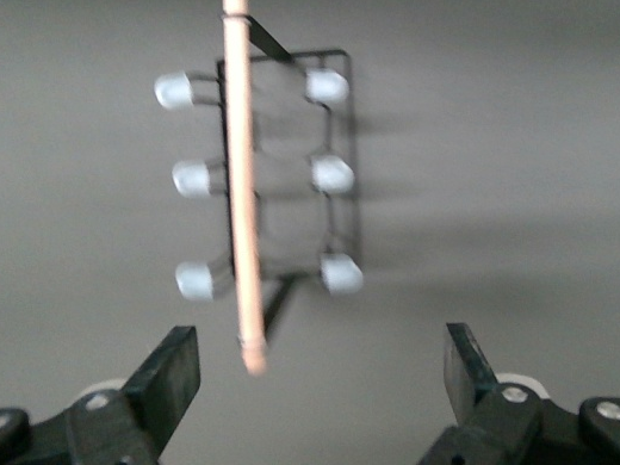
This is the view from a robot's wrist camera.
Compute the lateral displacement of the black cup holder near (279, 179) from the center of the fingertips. Maybe 0.064 meters to the left.
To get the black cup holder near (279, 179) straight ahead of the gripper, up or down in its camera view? Needs to go up.
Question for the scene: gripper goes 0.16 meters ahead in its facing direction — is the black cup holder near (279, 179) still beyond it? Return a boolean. true
